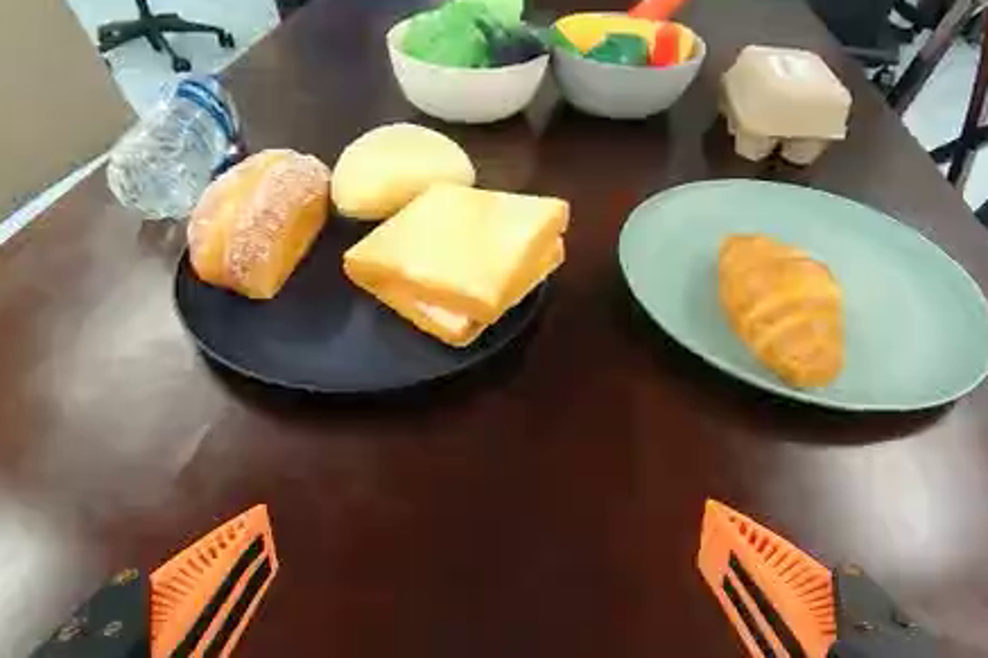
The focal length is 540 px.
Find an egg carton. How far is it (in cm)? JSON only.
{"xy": [787, 105], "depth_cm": 48.9}
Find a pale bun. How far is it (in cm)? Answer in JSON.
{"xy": [401, 168], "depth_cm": 39.9}
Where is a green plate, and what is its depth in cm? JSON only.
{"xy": [672, 292], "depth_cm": 37.6}
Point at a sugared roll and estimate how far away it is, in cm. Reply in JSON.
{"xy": [258, 222], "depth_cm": 34.3}
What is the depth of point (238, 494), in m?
0.271
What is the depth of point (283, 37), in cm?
68.3
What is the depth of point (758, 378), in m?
0.316
